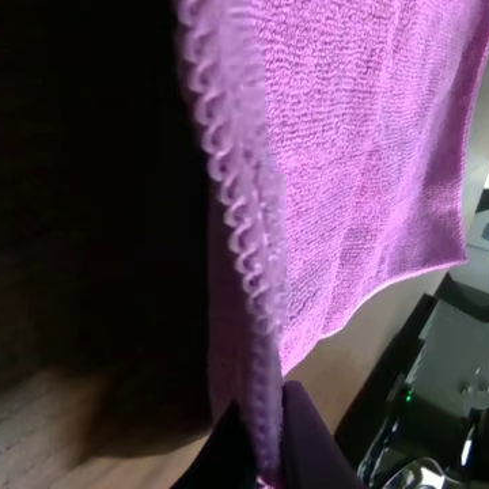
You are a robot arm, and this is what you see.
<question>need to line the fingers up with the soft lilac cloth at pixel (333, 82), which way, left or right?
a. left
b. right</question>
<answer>b. right</answer>
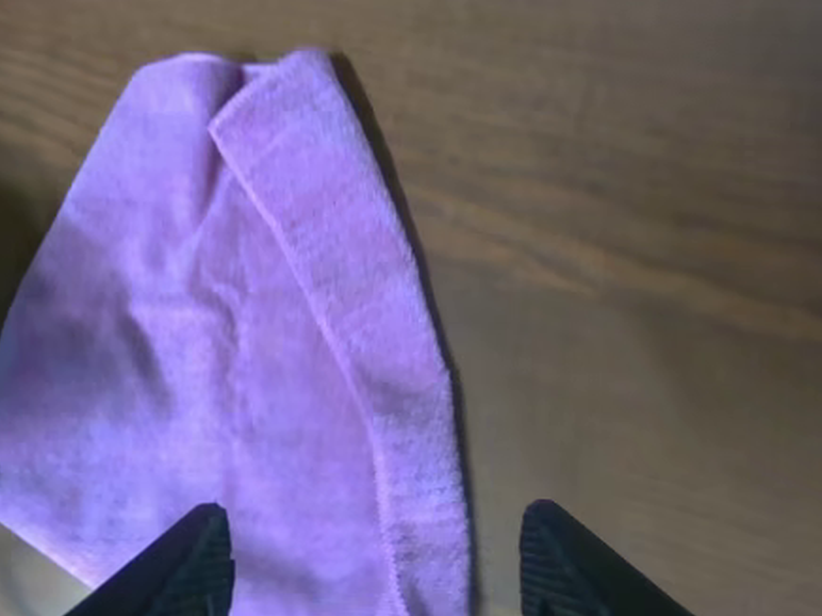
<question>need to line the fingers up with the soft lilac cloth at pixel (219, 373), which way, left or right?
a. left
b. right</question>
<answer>a. left</answer>
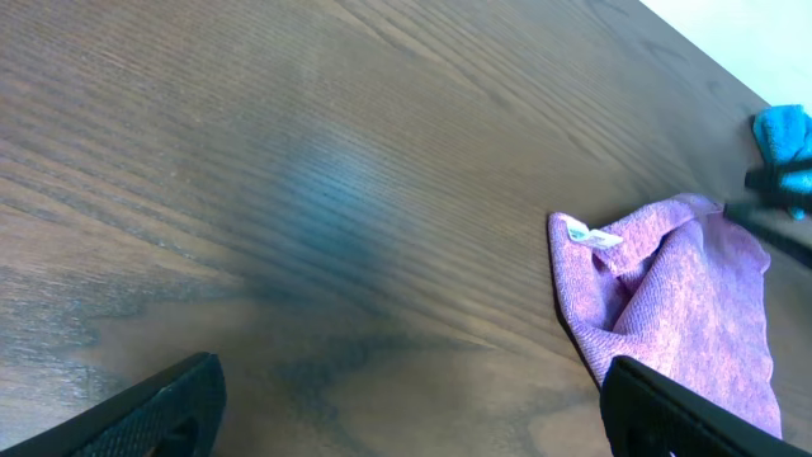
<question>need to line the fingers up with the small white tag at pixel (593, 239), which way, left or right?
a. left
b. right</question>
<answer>b. right</answer>
